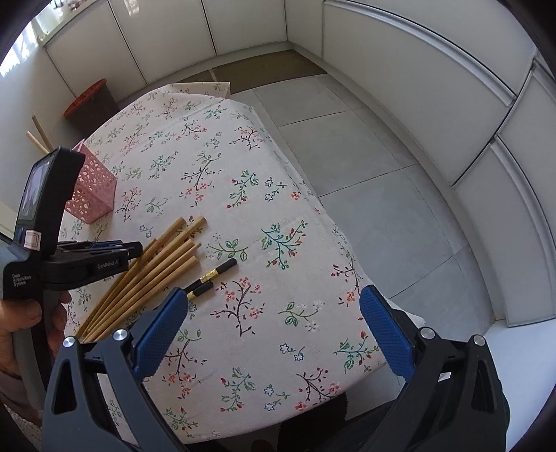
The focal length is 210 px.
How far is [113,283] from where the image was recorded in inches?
8.17

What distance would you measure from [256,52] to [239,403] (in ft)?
4.569

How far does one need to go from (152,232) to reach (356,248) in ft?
1.377

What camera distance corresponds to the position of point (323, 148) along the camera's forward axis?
59.8 cm

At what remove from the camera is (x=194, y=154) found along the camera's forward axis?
279 millimetres

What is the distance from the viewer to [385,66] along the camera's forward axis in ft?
1.412

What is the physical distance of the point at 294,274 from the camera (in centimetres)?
20.1

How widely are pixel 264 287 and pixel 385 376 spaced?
1.437ft

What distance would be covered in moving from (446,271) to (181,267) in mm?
594

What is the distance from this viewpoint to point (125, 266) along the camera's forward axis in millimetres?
147

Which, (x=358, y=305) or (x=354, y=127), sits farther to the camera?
(x=354, y=127)

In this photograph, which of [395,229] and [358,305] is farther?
[395,229]

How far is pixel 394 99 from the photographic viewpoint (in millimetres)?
486

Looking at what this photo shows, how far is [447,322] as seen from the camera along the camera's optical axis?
0.374m

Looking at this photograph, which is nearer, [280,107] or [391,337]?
[391,337]

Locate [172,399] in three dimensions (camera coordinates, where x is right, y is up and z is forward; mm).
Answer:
(-109, -182, 156)

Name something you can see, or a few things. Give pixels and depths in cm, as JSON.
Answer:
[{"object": "grey tiled floor", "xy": [365, 156], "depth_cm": 57.5}, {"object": "holder", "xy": [92, 194], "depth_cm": 21.7}, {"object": "table", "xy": [243, 146], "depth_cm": 27.2}]

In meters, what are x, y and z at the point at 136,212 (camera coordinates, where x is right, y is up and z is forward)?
(-0.190, 0.024, 0.251)
